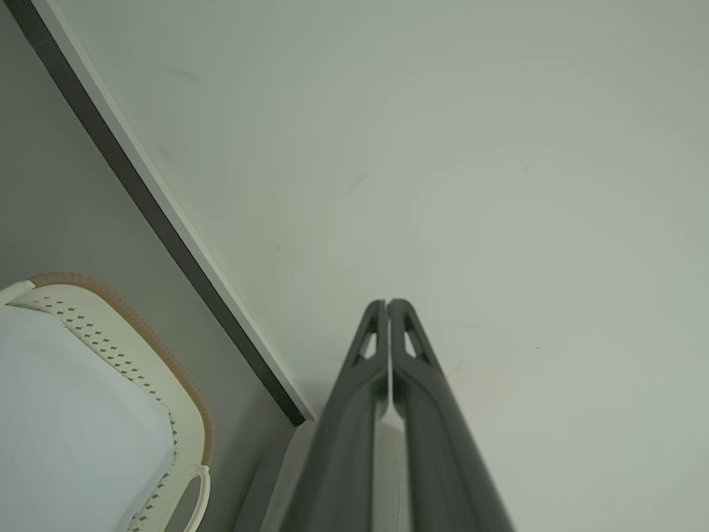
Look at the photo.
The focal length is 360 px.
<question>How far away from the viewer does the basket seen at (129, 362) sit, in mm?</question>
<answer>roughly 442 millimeters</answer>
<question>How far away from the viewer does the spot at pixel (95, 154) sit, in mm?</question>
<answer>roughly 585 millimeters</answer>
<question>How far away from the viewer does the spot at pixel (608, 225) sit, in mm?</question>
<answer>roughly 523 millimeters</answer>
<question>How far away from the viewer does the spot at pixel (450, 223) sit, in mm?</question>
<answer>roughly 563 millimeters</answer>
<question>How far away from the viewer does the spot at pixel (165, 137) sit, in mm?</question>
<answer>roughly 567 millimeters</answer>
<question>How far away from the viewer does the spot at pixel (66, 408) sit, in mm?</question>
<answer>roughly 393 millimeters</answer>
